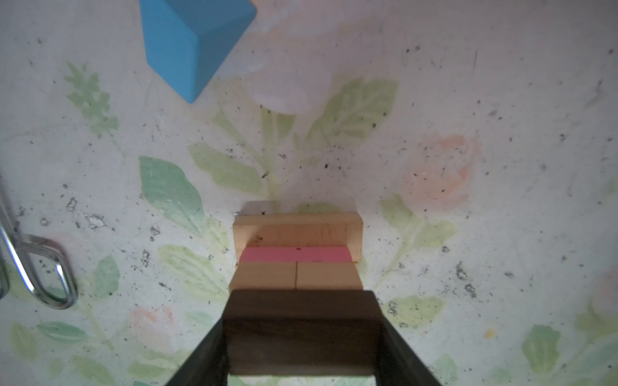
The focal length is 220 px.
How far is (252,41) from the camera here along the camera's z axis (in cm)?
11.2

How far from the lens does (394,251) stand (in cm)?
14.4

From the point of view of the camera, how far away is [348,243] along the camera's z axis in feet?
0.413

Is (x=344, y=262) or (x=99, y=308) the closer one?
(x=344, y=262)

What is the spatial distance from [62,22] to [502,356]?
34.6cm

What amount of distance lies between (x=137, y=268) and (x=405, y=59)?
0.204 meters

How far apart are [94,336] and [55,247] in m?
0.073

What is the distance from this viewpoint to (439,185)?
0.134m

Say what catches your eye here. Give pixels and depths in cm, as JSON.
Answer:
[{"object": "worktop", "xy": [468, 82], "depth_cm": 12.0}, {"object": "upright block tower", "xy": [297, 273], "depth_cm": 10.1}, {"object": "tan bar", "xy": [297, 230], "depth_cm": 12.3}, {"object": "dark brown bar", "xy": [300, 330], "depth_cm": 7.7}]

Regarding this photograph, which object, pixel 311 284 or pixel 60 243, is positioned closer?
pixel 311 284

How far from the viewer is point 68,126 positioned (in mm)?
120

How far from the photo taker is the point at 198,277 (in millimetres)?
146

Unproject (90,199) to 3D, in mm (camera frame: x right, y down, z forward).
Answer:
(-136, 4, 131)

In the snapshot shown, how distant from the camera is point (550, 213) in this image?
0.140 m

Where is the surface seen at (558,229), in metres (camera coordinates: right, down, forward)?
(0.159, 0.022, 0.143)

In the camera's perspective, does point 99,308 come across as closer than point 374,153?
No

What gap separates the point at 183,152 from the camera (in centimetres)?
12.5

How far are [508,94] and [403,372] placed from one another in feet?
0.455
